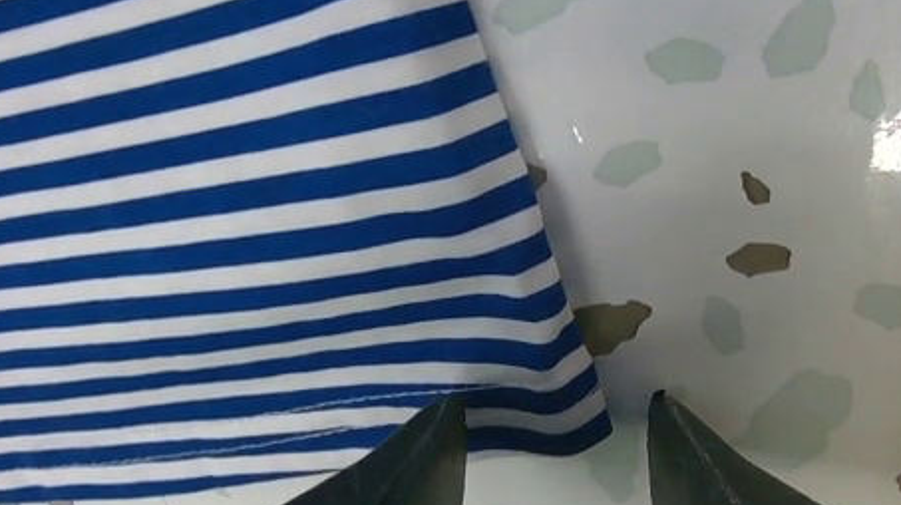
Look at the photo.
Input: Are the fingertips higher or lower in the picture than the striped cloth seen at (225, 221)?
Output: In the picture, the fingertips appear lower than the striped cloth seen at (225, 221).
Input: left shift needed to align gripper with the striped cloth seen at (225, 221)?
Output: Yep
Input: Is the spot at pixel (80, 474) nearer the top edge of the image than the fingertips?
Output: Nope.
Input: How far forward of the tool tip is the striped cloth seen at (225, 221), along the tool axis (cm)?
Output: Only counting the approach direction, the striped cloth seen at (225, 221) is forward of the fingertip plane by 2.9 cm.
